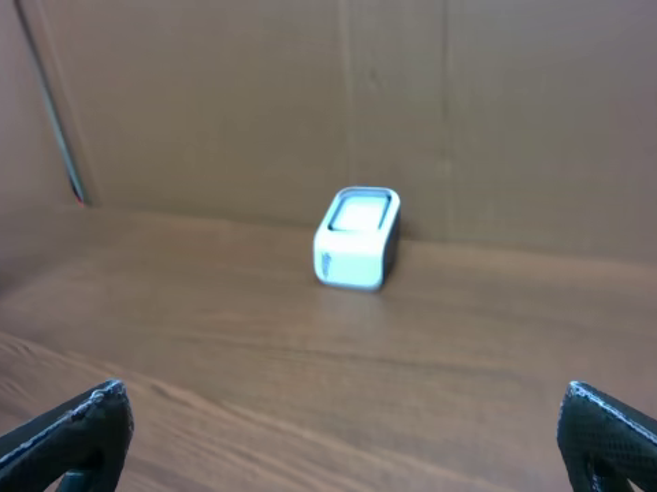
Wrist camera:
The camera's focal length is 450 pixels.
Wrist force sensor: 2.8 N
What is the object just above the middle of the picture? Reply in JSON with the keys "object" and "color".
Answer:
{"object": "small rounded box-shaped item with a recessed top", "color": "white or pale blue"}
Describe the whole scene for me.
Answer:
A small, pale, box-shaped item with rounded edges sits by itself on a brown wood-grain surface, in front of a plain brown upright panel. A thin strip or cable runs down the panel at the upper left. Two dark gripper fingers reach in from the lower left and lower right corners.
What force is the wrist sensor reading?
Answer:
The wrist sensor is reading 2.8 N.
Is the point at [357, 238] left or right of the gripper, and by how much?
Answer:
Right by 0.016 m.
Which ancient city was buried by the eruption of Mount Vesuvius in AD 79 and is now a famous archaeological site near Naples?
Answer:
Pompeii was buried by that eruption.
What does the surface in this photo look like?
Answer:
It is a brown surface with a wood-grain look.
